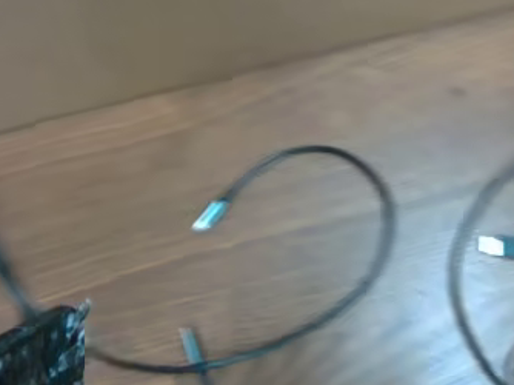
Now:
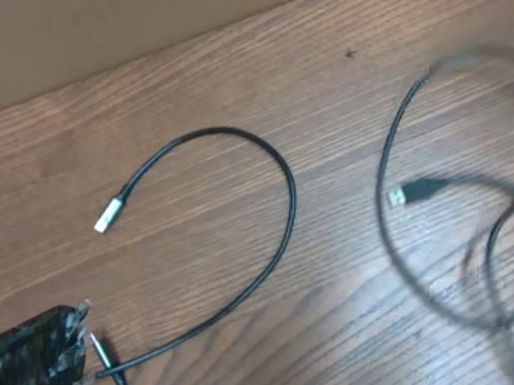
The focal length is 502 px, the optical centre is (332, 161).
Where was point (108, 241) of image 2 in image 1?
[205, 241]
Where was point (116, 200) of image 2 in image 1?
[215, 204]
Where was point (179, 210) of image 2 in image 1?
[277, 221]
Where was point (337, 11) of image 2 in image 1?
[451, 50]
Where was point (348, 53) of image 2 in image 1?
[458, 91]
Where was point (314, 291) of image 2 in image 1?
[402, 323]
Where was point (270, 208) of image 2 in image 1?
[365, 233]
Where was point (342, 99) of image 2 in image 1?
[448, 136]
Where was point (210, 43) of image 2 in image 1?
[323, 65]
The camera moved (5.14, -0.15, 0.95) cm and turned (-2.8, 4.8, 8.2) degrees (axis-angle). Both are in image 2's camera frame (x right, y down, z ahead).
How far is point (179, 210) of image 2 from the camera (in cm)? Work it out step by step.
In image 1: (277, 221)
Lens distortion: small
Corrected for the turn = (277, 221) rotated by (2.8, -4.8, -8.2) degrees = (242, 207)
Parallax in x = 242 - 179 = 63 px
Pixels from centre = 242 - 332 = -90 px
Depth = (focal length * move right - pixels from centre * move ahead) / parallax = (502 * 5.14 - (-90) * 0.95) / 63 = (2580.28 - (-85.5)) / 63 = 2665.78 / 63 = 42.3 cm
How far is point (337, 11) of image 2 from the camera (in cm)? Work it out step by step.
In image 1: (451, 50)
Lens distortion: small
Corrected for the turn = (451, 50) rotated by (2.8, -4.8, -8.2) degrees = (390, 13)
Parallax in x = 390 - 337 = 53 px
Pixels from centre = 390 - 332 = 58 px
Depth = (focal length * move right - pixels from centre * move ahead) / parallax = (502 * 5.14 - 58 * 0.95) / 53 = (2580.28 - 55.1) / 53 = 2525.18 / 53 = 47.6 cm
